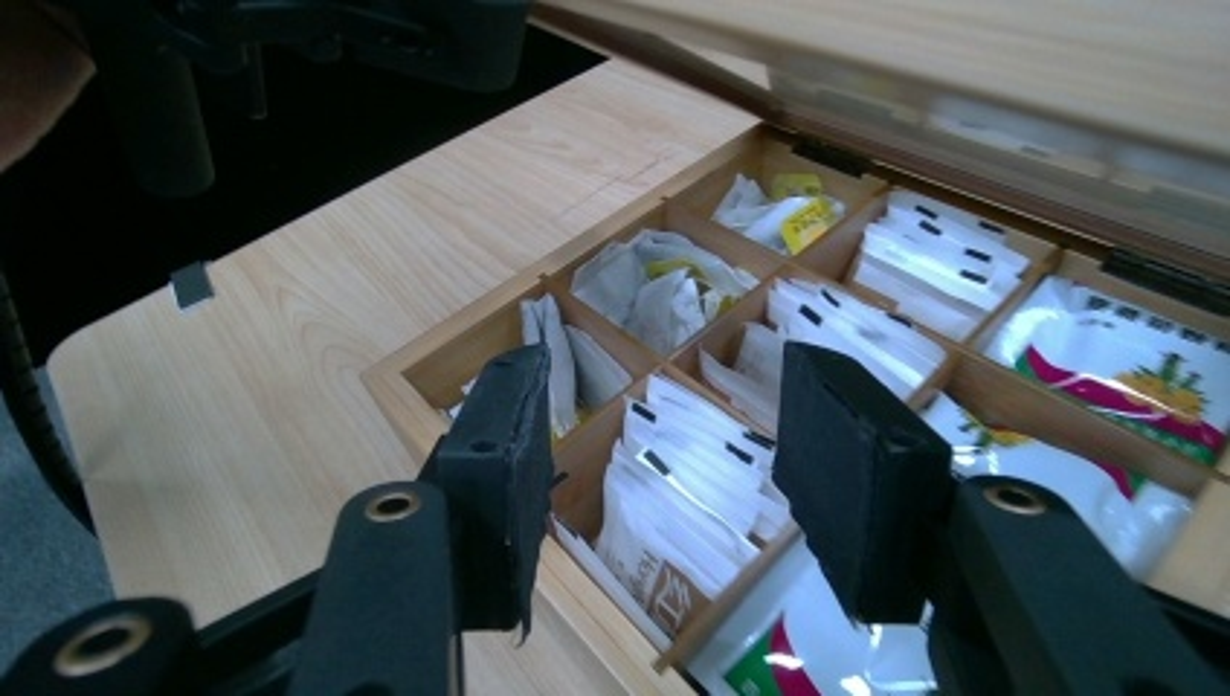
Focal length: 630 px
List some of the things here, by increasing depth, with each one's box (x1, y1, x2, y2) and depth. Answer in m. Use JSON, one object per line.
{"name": "white plastic snack bag", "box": [688, 539, 937, 696], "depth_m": 0.162}
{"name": "white plastic snack bag", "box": [922, 394, 1192, 580], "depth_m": 0.165}
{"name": "white plastic snack bag", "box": [983, 276, 1230, 467], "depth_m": 0.193}
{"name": "white paper packet", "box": [699, 351, 780, 435], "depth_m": 0.210}
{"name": "wooden compartment box", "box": [363, 113, 1230, 693], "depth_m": 0.237}
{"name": "white paper packet", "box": [624, 270, 705, 354], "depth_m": 0.241}
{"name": "white plastic snack bag", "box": [519, 293, 577, 438], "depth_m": 0.244}
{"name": "white paper packet", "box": [571, 244, 647, 325], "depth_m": 0.274}

